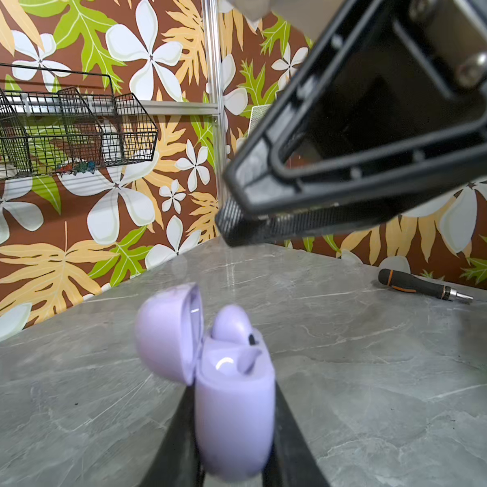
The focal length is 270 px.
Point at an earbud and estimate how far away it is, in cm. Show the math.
Pixel: (233, 318)
Edge pixels: (214, 320), (251, 327)
Size in the image = sqrt((251 - 214)**2 + (327 - 320)**2) = 38 px
Actual size ~ 1.1 cm
Depth = focal length * actual size / size in the image = 270 * 1.1 / 38 = 7.8 cm
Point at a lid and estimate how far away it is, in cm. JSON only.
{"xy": [168, 322], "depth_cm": 6.9}
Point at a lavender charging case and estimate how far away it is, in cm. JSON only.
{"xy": [230, 372], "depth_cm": 6.8}
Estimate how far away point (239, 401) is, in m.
0.061
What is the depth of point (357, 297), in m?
0.554
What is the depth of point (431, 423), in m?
0.317
